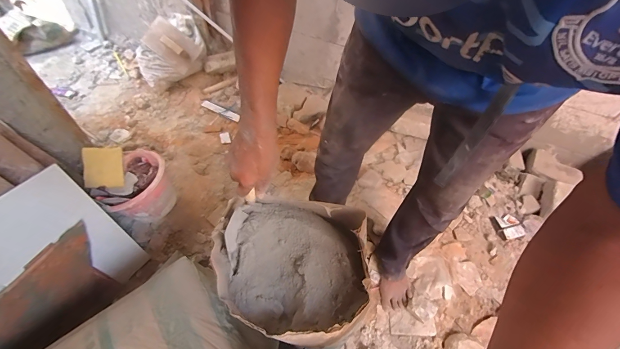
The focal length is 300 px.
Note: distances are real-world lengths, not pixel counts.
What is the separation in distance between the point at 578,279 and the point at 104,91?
1.884 meters

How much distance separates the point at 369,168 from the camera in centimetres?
124.1

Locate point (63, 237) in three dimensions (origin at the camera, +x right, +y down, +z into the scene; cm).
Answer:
(-61.4, 15.7, 73.4)

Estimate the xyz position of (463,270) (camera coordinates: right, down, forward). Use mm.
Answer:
(529, 333, 1019)

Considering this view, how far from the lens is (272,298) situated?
21.07 inches

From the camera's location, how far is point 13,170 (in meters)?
0.743

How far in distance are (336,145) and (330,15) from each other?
81.7 cm

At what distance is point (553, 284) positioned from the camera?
274mm

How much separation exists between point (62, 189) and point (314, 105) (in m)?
1.054

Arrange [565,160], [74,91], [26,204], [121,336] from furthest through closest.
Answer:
[74,91] → [565,160] → [26,204] → [121,336]

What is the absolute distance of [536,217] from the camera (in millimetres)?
1155

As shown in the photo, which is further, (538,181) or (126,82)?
(126,82)

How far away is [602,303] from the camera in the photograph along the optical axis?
0.809 ft

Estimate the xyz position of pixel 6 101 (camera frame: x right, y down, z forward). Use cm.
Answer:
(-78.5, -18.8, 76.3)

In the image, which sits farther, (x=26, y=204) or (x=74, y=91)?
(x=74, y=91)

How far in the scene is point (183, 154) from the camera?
126.5 centimetres

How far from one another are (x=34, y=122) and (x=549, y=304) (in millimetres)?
1191

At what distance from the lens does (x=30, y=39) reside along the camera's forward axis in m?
1.552

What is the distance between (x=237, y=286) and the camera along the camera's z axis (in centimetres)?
53.6

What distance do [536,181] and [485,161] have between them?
2.961 feet

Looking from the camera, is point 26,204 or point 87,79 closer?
point 26,204

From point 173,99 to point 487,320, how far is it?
1.608m

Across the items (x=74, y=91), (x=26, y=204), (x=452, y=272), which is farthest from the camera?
(x=74, y=91)
